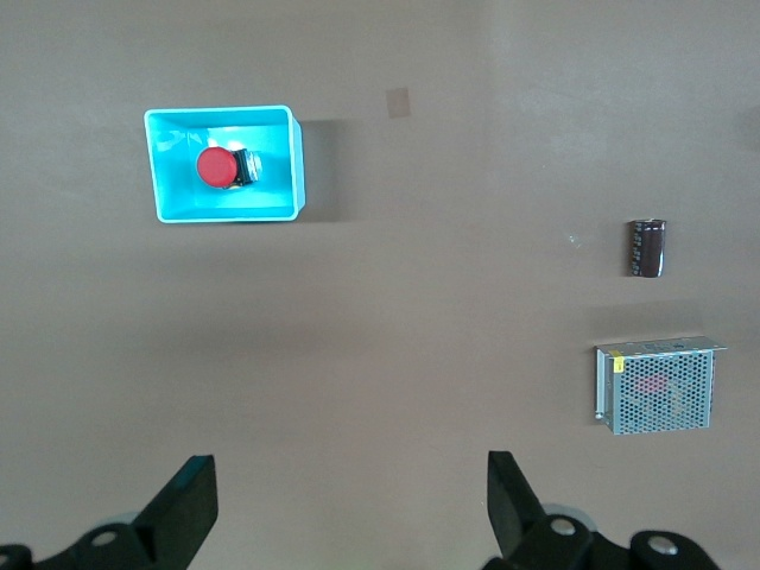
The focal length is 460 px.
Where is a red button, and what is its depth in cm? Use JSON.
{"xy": [217, 166], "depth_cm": 43.8}
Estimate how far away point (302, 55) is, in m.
0.485
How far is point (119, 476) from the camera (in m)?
0.617
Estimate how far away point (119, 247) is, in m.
0.542
